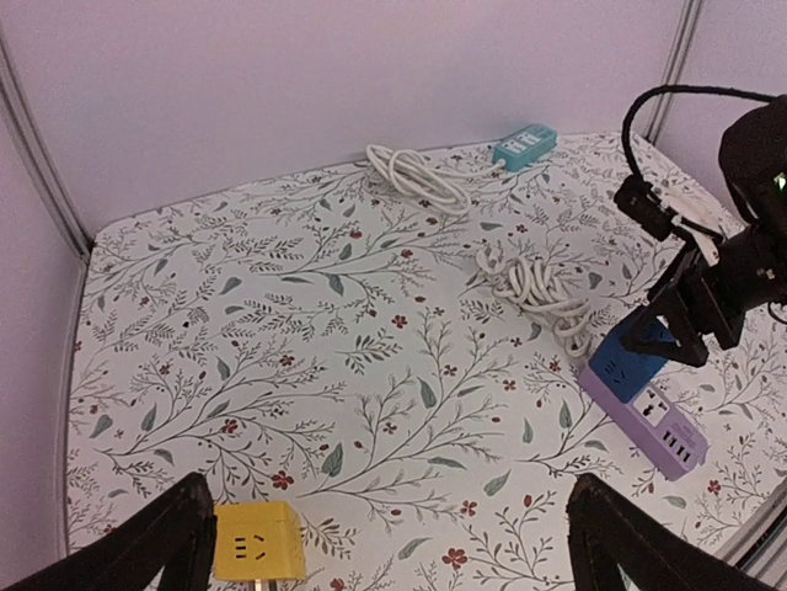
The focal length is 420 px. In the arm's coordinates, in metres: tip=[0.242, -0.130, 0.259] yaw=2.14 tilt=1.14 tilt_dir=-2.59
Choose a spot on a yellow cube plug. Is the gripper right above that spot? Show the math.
Yellow cube plug: at (258, 536)
Going straight down, the gripper lands at: (380, 564)
Offset right in the picture ≈ -0.086 m
Offset up in the picture ≈ 0.011 m
Picture right, in the arm's axes = (cos(yaw), sin(yaw)) = (cos(2.14), sin(2.14)) = (-0.539, 0.842)
Picture up, in the arm's axes = (-sin(yaw), cos(yaw)) = (-0.842, -0.539)
Move = offset right × picture right + offset up × picture up = -0.086 × (-0.539, 0.842) + 0.011 × (-0.842, -0.539) = (0.037, -0.078) m
Goal = tip + move = (0.242, -0.130) + (0.037, -0.078) = (0.279, -0.208) m
Distance to move = √(0.037² + (-0.078)²) = 0.086 m
Lined up (within 0.02 m)? 0.086 ≥ 0.02, so no
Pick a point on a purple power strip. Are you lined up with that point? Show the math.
Purple power strip: at (652, 421)
Going straight down, the gripper lands at: (380, 564)
Offset right in the picture ≈ 0.263 m
Offset up in the picture ≈ 0.105 m
Picture right, in the arm's axes = (cos(yaw), sin(yaw)) = (cos(2.14), sin(2.14)) = (-0.539, 0.842)
Picture up, in the arm's axes = (-sin(yaw), cos(yaw)) = (-0.842, -0.539)
Move = offset right × picture right + offset up × picture up = 0.263 × (-0.539, 0.842) + 0.105 × (-0.842, -0.539) = (-0.230, 0.165) m
Goal = tip + move = (0.242, -0.130) + (-0.230, 0.165) = (0.012, 0.035) m
Distance to move = √((-0.230)² + 0.165²) = 0.283 m
Lined up (within 0.02 m)? 0.283 ≥ 0.02, so no
